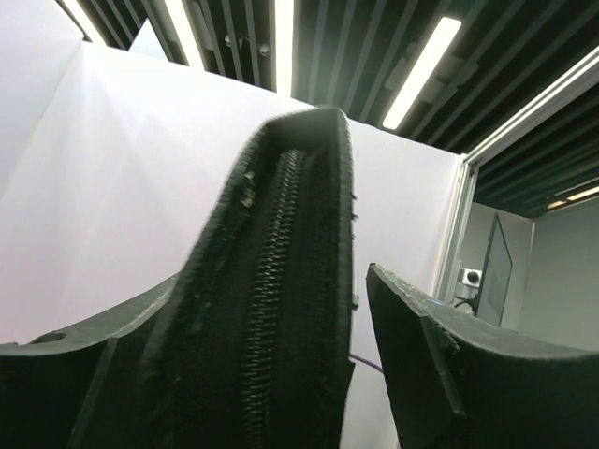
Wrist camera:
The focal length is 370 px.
[request] What's the camera depth reading for the point at [80, 419]? Answer in a sentence.
[reply] The estimated depth of the point at [80, 419] from the camera is 0.062m.
[request] What's the camera depth reading for the point at [254, 117]? Answer in a sentence.
[reply] The image puts the point at [254, 117] at a depth of 0.888m.
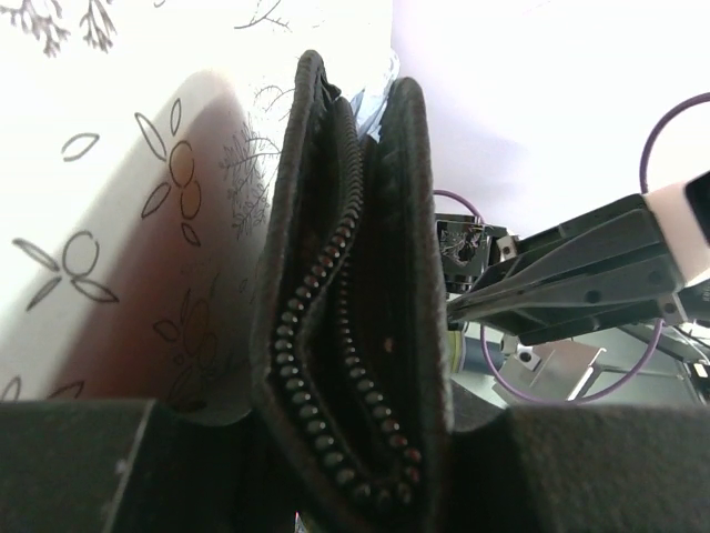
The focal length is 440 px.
[request] What's the camera depth reading for the point at [469, 267]? Answer in a sentence.
[reply] The estimated depth of the point at [469, 267] from the camera is 0.463m.
[request] What's the camera depth reading for the point at [591, 200]? Answer in a sentence.
[reply] The image puts the point at [591, 200] at a depth of 0.756m.
